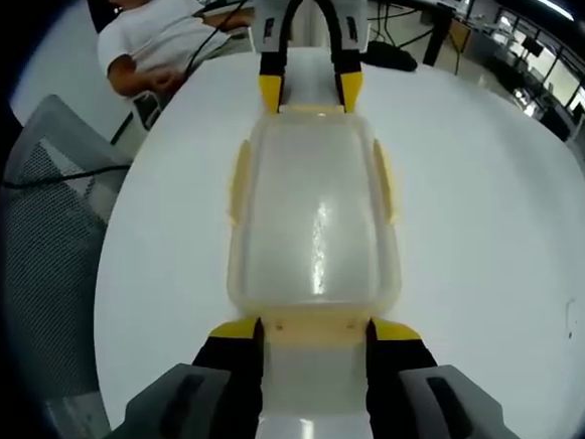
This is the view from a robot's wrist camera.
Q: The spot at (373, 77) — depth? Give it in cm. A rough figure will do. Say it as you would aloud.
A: twenty-three centimetres
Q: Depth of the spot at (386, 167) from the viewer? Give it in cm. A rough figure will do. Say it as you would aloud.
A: fifteen centimetres
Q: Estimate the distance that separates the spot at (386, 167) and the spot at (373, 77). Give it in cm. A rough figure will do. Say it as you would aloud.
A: eighteen centimetres
